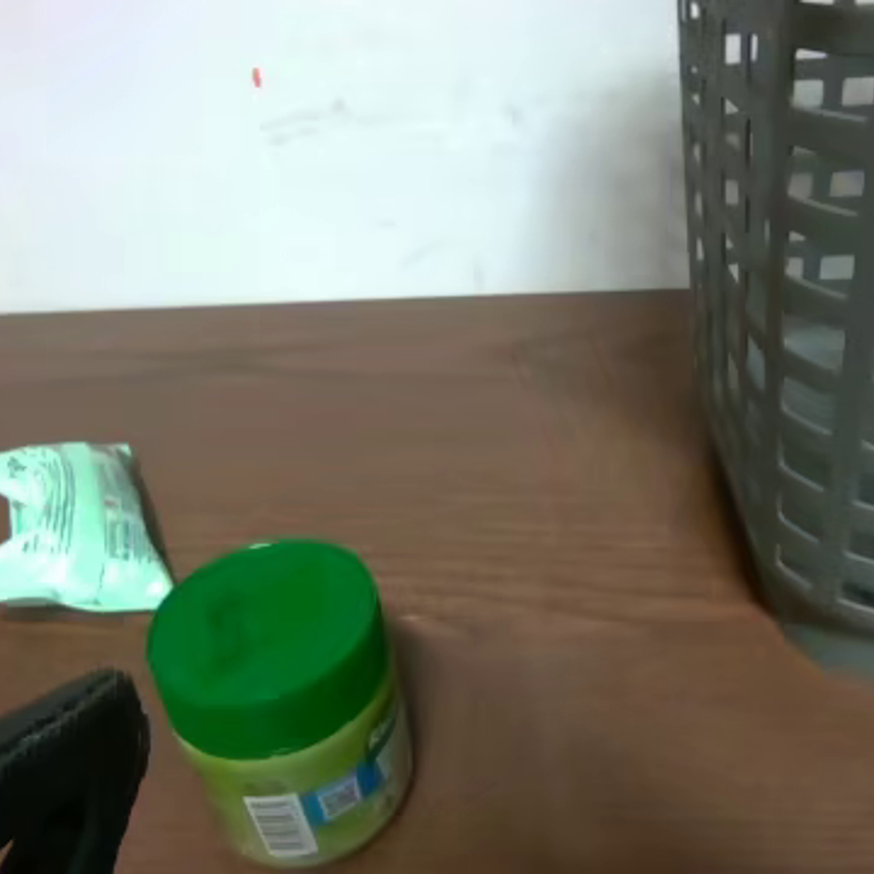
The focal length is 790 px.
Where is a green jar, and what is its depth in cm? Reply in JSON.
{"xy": [265, 647], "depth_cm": 21.9}
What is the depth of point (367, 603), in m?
0.231
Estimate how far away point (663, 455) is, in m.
0.436
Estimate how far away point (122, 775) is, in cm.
9.1
